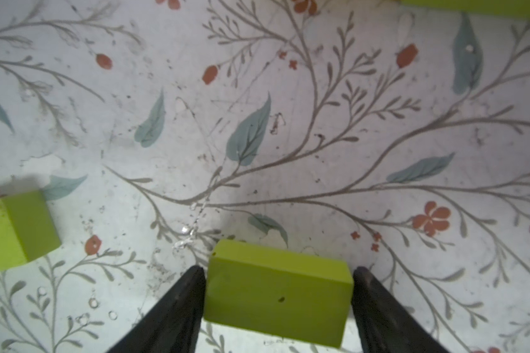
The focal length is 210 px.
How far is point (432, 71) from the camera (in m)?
0.088
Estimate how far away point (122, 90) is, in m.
0.099
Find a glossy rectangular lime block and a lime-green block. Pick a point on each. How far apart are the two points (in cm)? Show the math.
Glossy rectangular lime block: pixel (501, 0), depth: about 7.5 cm
Lime-green block: pixel (275, 291), depth: about 8.0 cm
Difference across the image: about 12.7 cm
Depth difference = 8.0 - 7.5 = 0.5 cm
Total distance = sqrt(difference across the image^2 + depth difference^2) = sqrt(12.7^2 + 0.5^2) = 12.7 cm
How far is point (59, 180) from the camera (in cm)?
10.6
